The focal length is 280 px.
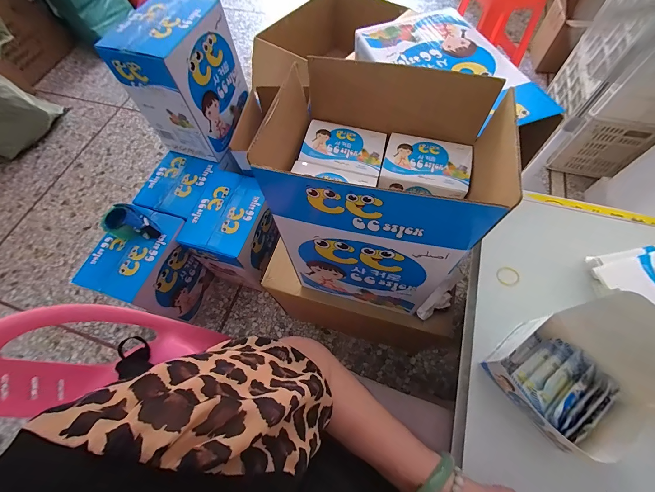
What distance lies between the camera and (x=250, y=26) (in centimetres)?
216.0

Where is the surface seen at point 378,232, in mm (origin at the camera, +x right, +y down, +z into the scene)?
(73, -19, 397)

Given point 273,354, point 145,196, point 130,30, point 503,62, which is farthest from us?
point 145,196

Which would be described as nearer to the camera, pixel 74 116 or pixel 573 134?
pixel 573 134

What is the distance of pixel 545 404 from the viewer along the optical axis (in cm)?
37.3

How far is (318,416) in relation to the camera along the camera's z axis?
0.919ft

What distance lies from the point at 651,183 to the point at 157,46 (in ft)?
5.207

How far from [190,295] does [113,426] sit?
1.045 metres

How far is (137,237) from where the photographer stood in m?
0.892

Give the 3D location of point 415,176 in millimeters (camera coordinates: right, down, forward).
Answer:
(146, -115, 465)

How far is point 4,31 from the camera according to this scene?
4.816 ft

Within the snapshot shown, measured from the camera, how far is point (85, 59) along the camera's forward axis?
6.590ft

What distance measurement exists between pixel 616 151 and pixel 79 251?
2.468 meters

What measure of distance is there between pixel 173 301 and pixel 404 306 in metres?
0.800

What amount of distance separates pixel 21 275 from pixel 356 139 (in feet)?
5.550

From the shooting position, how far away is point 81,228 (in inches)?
56.22

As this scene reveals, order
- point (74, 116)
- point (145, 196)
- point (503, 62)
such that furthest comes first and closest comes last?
point (74, 116) > point (145, 196) > point (503, 62)

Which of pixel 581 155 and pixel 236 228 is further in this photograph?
pixel 581 155

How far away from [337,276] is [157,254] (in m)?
0.622

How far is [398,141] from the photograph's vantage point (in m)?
0.493

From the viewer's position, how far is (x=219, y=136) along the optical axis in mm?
984

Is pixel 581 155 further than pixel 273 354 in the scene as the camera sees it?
Yes

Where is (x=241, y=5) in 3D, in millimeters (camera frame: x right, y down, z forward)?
(-678, -1890, 2212)
